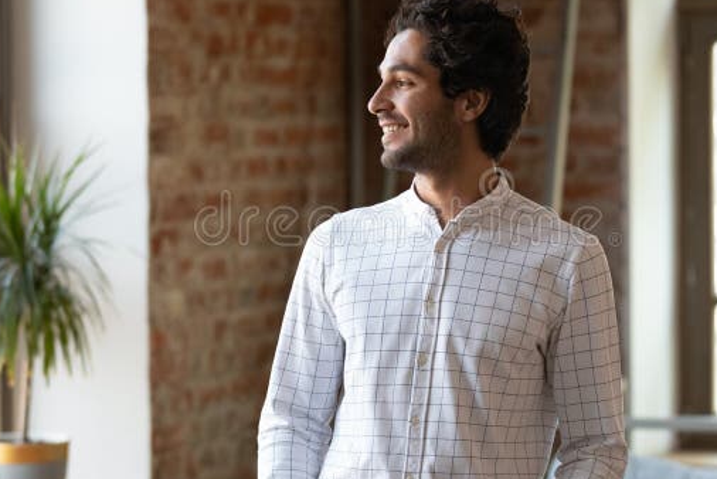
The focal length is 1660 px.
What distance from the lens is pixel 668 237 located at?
18.8 ft

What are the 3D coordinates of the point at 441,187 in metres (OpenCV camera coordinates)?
(0.13, -0.08, 2.56)

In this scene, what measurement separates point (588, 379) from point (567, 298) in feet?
0.40

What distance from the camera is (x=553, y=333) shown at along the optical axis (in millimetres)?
2474

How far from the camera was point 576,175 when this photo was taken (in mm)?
5419

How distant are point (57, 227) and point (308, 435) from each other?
5.86ft

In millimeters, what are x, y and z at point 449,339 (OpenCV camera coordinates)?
(135, 147, 2450)

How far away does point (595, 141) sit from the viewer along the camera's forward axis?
5.41 metres

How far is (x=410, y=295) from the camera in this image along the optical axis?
8.15 ft

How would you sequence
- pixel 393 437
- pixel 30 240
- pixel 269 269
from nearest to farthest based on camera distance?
1. pixel 393 437
2. pixel 30 240
3. pixel 269 269

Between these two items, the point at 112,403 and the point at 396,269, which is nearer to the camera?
the point at 396,269

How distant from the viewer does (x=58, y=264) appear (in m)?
4.33

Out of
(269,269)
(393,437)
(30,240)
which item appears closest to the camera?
(393,437)

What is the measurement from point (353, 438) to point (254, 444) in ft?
8.44

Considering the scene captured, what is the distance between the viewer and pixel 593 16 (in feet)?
17.7

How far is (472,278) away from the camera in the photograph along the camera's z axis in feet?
8.14

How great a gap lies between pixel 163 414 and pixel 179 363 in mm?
147

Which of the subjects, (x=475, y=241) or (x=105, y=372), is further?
(x=105, y=372)

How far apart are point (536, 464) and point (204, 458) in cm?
235

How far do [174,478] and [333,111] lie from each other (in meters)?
1.33

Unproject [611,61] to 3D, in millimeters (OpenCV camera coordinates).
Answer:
(825, -580, 5397)

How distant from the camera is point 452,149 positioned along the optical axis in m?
2.52

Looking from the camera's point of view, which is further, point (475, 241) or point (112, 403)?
point (112, 403)
